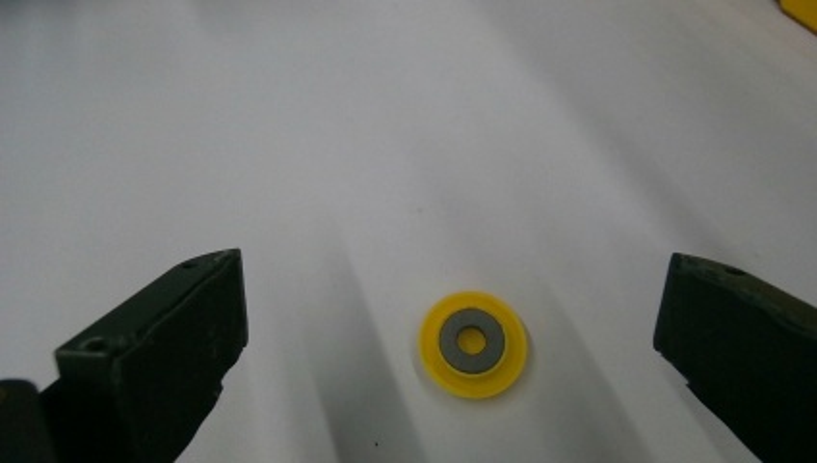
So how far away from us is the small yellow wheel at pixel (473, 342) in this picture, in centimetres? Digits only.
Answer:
12.0
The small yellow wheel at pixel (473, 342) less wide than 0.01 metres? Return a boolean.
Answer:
false
